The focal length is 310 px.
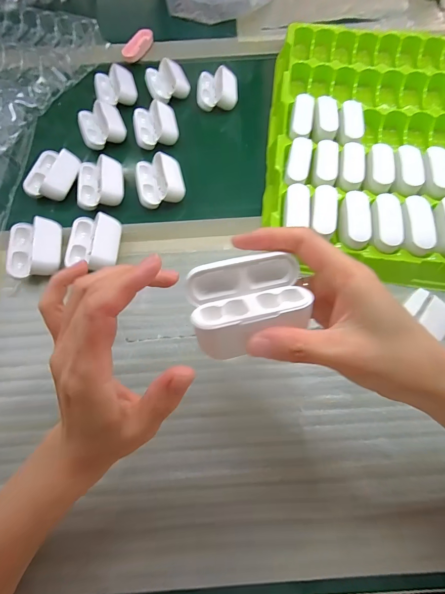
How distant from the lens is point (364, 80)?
431 millimetres

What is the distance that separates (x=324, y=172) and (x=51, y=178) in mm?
316

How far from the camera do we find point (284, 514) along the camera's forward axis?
249 mm

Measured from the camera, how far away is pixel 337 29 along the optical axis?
44.8 centimetres

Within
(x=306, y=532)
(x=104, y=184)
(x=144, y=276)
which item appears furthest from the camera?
(x=104, y=184)

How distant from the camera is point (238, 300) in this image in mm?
169

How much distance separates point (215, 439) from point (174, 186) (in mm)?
273

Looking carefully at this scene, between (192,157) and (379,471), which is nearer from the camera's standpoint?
(379,471)

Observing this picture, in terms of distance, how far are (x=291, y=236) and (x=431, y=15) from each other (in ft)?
2.094

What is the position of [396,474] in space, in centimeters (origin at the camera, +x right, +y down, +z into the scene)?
(14.3, 14.5, 25.4)

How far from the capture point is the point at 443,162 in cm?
33.8

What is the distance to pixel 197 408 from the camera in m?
0.279

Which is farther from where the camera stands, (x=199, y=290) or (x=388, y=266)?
(x=388, y=266)

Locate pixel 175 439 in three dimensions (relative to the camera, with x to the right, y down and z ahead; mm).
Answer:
(-41, 124, 270)

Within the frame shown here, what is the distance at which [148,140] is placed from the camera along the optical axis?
0.403 meters

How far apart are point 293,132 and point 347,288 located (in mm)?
287

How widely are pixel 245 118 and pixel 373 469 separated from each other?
43.6 cm

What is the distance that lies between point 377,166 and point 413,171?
0.038 metres

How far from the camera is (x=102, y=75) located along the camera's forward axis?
446mm

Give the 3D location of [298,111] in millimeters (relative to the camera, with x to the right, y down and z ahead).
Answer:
(93, -227, 379)

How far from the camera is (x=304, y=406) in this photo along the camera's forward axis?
0.892 ft

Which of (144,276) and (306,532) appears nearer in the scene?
(144,276)

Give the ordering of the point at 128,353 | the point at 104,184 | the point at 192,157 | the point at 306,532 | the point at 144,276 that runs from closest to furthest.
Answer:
the point at 144,276, the point at 306,532, the point at 128,353, the point at 104,184, the point at 192,157
